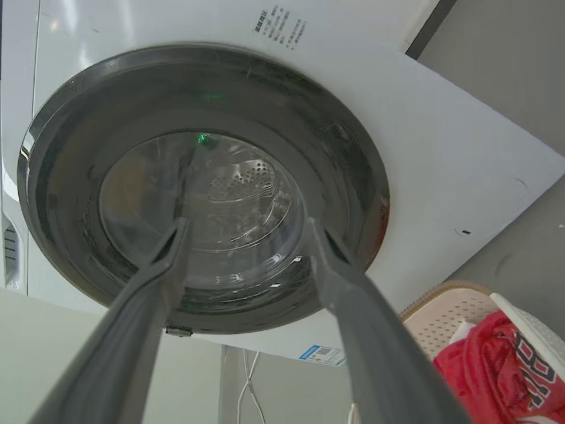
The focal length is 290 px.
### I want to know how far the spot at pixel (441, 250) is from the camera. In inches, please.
Maybe 20.8 in.

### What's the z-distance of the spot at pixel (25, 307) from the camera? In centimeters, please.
It's 105.7 cm away.

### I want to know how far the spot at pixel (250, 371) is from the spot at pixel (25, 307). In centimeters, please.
It's about 99.2 cm.

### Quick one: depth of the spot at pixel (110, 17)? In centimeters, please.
That's 26.6 cm.

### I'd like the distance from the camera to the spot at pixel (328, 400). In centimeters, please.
The depth is 78.8 cm.

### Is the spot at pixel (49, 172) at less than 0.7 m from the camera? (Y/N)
Y

